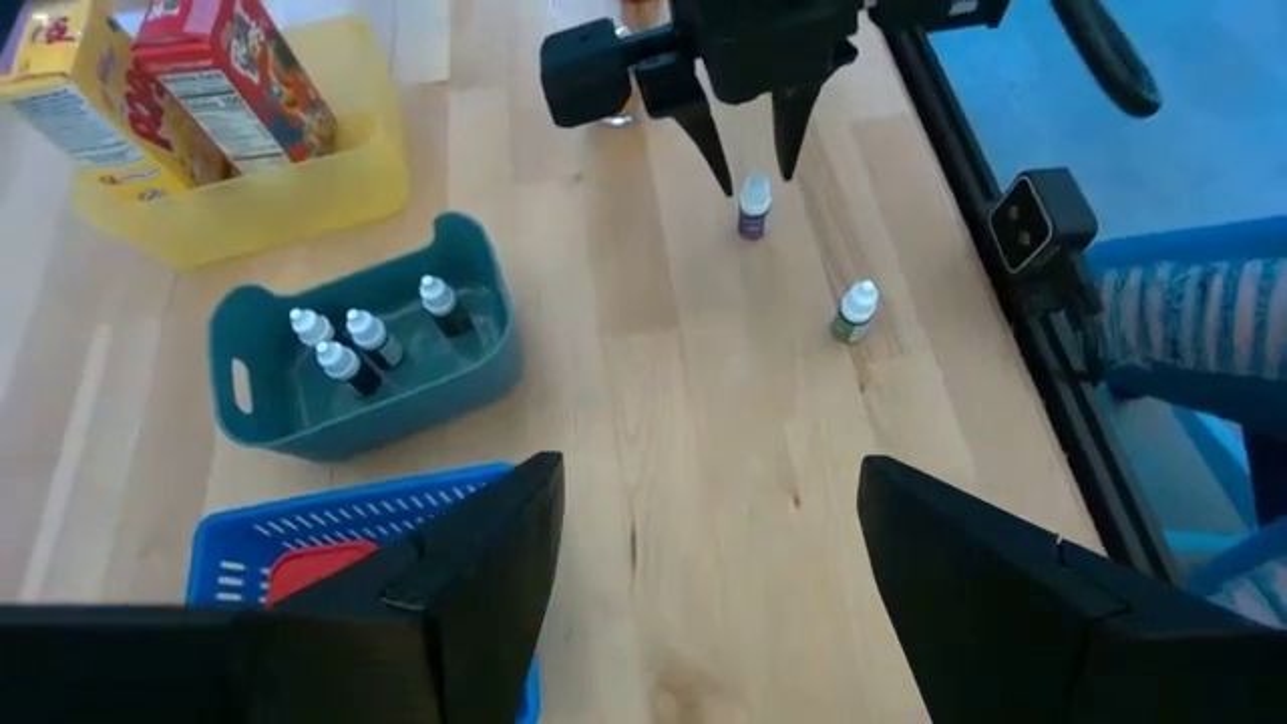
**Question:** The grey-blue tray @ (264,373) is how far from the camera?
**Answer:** About 366 mm.

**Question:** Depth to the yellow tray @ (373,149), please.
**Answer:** About 389 mm.

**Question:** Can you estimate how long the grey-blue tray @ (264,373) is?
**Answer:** About 162 mm.

